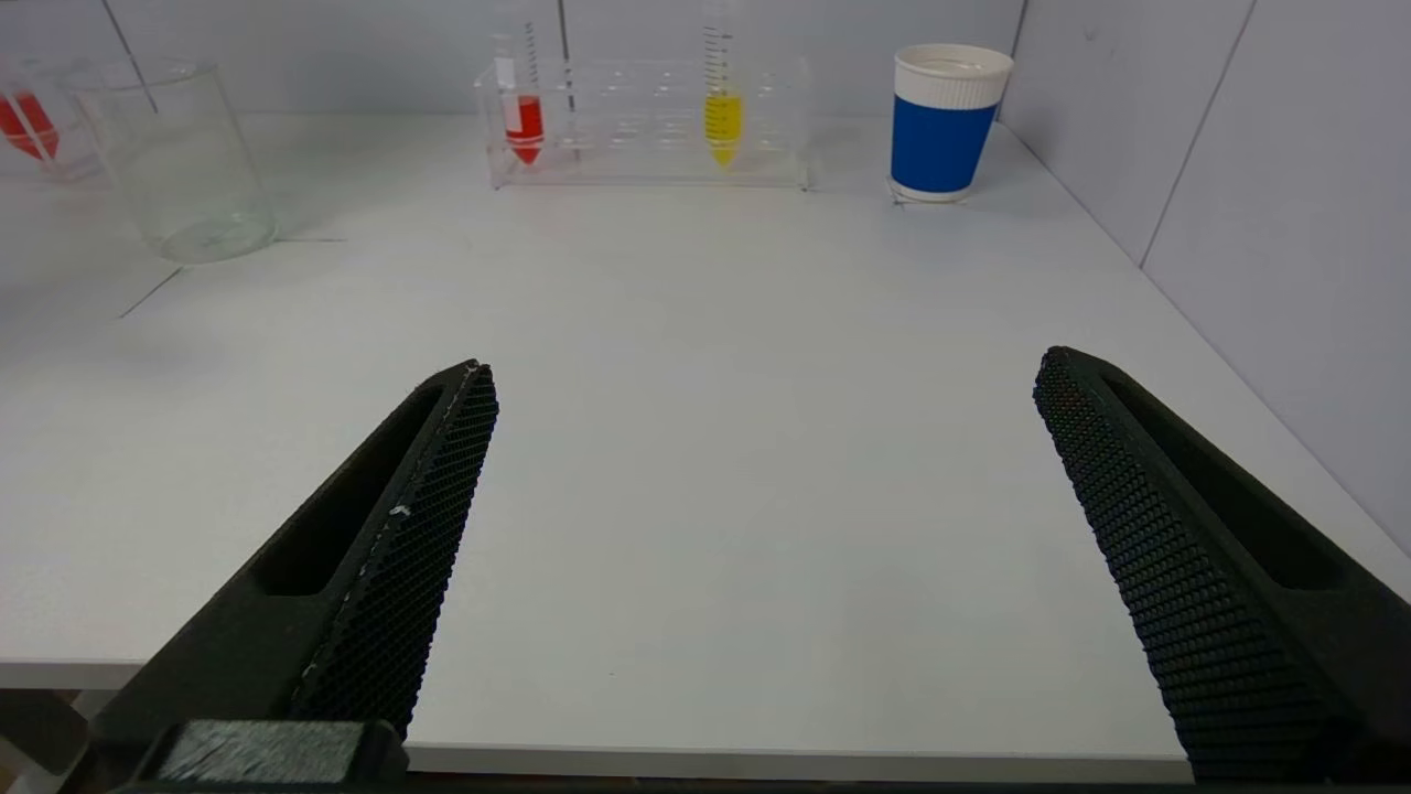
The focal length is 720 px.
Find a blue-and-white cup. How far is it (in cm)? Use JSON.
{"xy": [952, 75], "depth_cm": 45.5}
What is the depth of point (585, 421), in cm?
32.8
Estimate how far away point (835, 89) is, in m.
0.657
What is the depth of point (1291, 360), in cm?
32.7
